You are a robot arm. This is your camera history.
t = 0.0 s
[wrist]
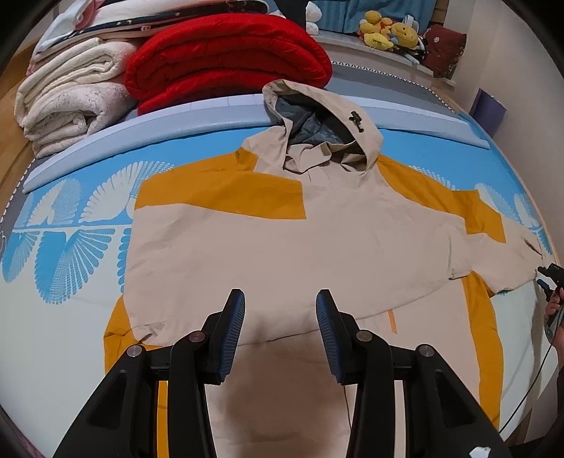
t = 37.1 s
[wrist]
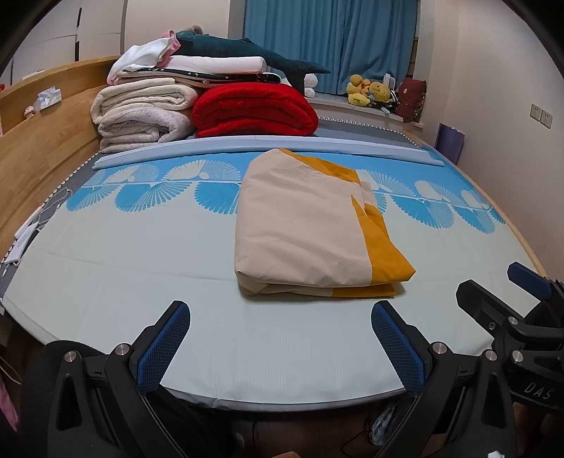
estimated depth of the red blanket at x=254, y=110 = 81.5 cm
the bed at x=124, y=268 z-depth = 35.4 cm
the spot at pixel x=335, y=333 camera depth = 29.2 cm
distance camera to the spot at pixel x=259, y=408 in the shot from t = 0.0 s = 17.8 cm
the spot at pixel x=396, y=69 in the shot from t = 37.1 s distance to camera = 139.0 cm
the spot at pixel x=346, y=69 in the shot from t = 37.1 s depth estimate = 150.5 cm
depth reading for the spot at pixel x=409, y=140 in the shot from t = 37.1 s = 122.2 cm
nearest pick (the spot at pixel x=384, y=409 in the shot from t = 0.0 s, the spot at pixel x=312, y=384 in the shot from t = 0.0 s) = the spot at pixel x=384, y=409 in the shot from t = 0.0 s
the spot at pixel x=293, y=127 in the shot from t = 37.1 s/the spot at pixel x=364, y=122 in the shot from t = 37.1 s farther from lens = the spot at pixel x=364, y=122 in the shot from t = 37.1 s
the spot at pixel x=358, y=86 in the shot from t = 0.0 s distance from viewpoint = 62.7 cm
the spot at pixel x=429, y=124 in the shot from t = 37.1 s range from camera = 120.1 cm
